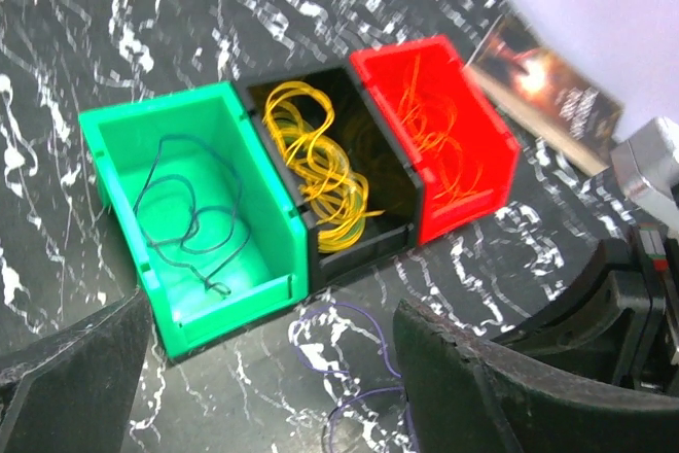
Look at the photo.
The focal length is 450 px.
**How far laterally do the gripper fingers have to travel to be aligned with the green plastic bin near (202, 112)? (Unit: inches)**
It comes to 2.2 in left.

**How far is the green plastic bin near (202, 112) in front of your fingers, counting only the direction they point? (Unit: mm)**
235 mm.

